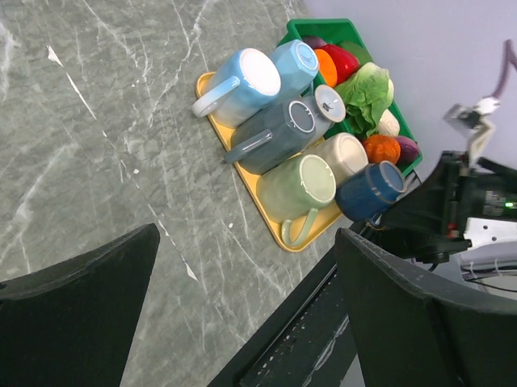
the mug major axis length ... 0.096m
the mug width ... 0.062m
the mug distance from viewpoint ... 0.419m
